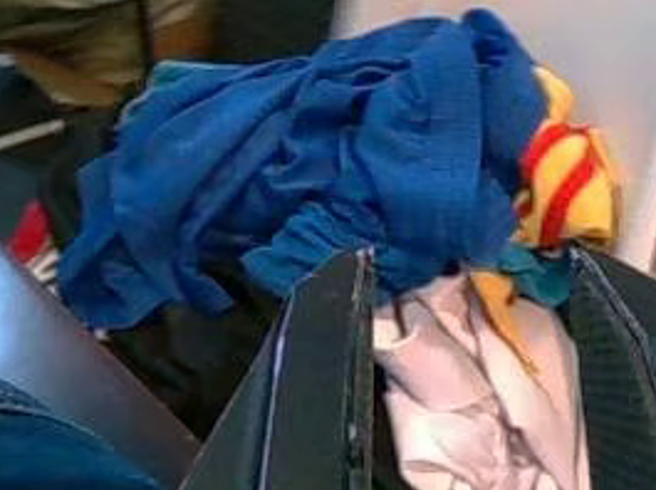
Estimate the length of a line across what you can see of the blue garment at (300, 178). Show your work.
Real span ≈ 23.6 cm
Edges: (85, 222), (536, 130)
Apparent span = sqrt((536 - 85)^2 + (222 - 130)^2) = 460 px
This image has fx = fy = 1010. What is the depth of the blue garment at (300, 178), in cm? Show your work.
Distance from the camera = focal length * real span / apparent span = 1010 * 23.6 / 460 = 51.8 cm
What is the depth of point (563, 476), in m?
0.477
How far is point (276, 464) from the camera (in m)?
0.076
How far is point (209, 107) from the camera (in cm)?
54.5
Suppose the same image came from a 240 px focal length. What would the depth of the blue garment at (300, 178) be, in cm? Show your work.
Distance from the camera = focal length * real span / apparent span = 240 * 23.6 / 460 = 12.3 cm
